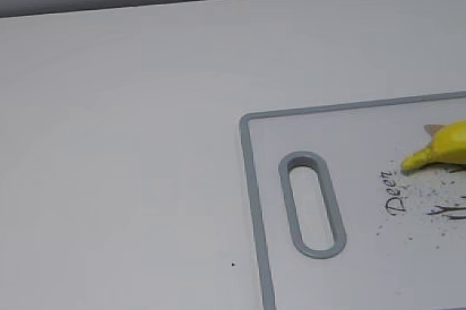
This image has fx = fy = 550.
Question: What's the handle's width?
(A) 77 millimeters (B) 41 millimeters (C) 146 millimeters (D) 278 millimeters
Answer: B

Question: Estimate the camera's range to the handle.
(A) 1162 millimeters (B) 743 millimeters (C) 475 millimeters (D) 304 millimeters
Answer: C

